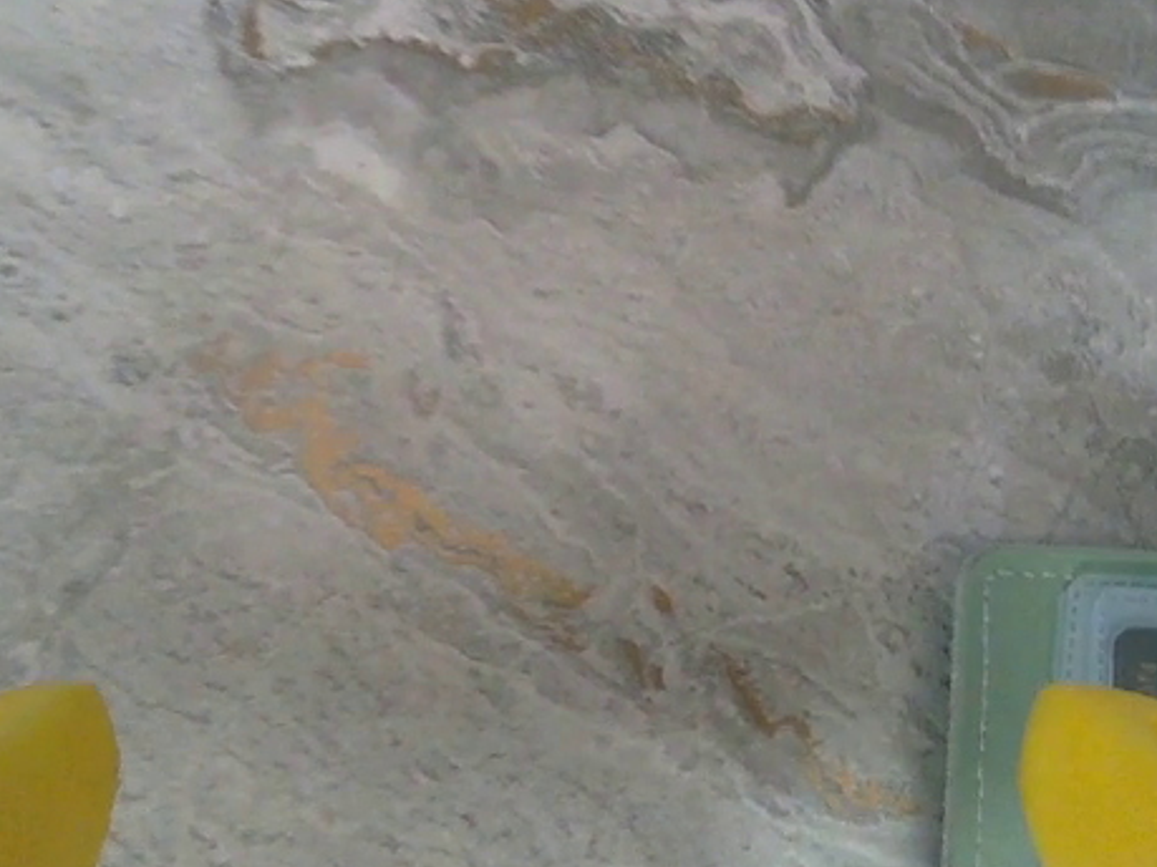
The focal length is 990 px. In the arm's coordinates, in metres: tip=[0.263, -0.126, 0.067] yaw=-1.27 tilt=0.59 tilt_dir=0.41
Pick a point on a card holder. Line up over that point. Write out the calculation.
Card holder: at (991, 752)
Where the gripper would land: (592, 660)
Error right in the picture ~ 0.055 m
Error up in the picture ~ -0.011 m
Picture right, in the arm's axes = (cos(yaw), sin(yaw)) = (cos(-1.27), sin(-1.27)) = (0.296, -0.955)
Picture up, in the arm's axes = (-sin(yaw), cos(yaw)) = (0.955, 0.296)
Move = error right * picture right + error up * picture up = 0.055 * (0.296, -0.955) + (-0.011) * (0.955, 0.296) = (0.006, -0.056) m
Target = tip + move = (0.263, -0.126) + (0.006, -0.056) = (0.269, -0.182) m
Length of the move = sqrt(0.006**2 + (-0.056)**2) = 0.056 m
Already lined up (within 0.02 m)? 0.056 >= 0.02, so no
